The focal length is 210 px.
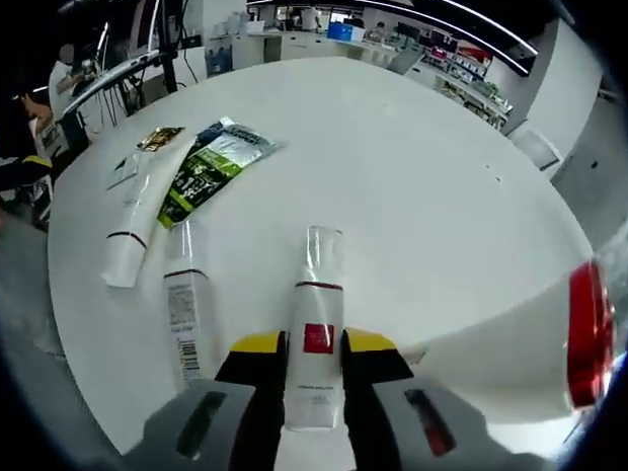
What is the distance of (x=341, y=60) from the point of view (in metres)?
0.66

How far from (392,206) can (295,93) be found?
0.30m

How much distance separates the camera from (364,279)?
0.482 feet

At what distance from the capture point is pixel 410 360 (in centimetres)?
11.6

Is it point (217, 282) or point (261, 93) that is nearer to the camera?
point (217, 282)

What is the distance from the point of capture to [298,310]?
106mm

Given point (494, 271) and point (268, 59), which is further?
point (268, 59)

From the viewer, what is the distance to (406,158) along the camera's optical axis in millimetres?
244

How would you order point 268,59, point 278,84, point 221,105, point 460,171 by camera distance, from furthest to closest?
1. point 268,59
2. point 278,84
3. point 221,105
4. point 460,171

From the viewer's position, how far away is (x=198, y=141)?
22.0cm

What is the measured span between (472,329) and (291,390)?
0.15 m

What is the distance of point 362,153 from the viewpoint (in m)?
0.23

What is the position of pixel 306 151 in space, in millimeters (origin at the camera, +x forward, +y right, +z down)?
(224, -8, -93)

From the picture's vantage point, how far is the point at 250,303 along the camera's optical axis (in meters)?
0.13

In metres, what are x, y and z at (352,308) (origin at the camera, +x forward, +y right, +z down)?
(0.134, 0.026, 0.048)

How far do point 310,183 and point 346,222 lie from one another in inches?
2.07

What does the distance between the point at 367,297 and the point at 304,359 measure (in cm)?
6.6

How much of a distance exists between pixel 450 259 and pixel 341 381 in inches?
5.64

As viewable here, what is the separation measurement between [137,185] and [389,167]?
0.27m

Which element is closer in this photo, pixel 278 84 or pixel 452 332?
pixel 452 332

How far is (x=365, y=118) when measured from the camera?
297mm

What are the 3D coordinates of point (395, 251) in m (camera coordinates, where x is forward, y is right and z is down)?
(0.163, 0.066, 0.013)

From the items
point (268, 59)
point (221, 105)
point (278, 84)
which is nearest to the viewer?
point (221, 105)
